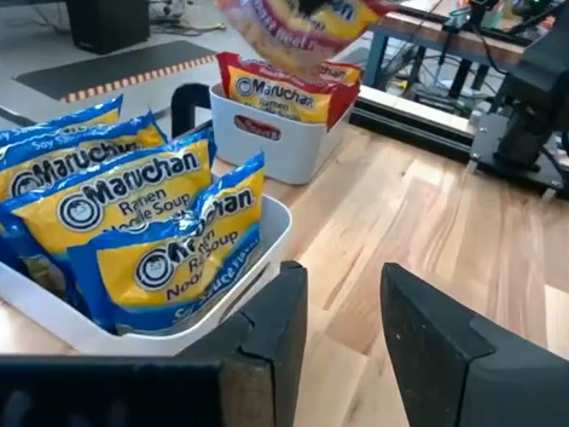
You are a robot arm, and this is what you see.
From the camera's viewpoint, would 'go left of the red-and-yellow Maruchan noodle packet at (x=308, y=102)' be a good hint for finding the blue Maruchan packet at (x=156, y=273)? yes
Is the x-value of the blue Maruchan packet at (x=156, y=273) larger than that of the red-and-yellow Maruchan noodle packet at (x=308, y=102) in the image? no
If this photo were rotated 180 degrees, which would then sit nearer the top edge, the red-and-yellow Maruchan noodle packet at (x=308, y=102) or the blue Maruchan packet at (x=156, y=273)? the blue Maruchan packet
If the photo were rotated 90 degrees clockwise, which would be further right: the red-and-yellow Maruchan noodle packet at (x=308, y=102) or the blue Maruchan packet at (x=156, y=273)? the red-and-yellow Maruchan noodle packet
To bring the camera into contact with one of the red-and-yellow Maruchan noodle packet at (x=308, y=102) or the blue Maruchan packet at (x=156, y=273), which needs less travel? the blue Maruchan packet
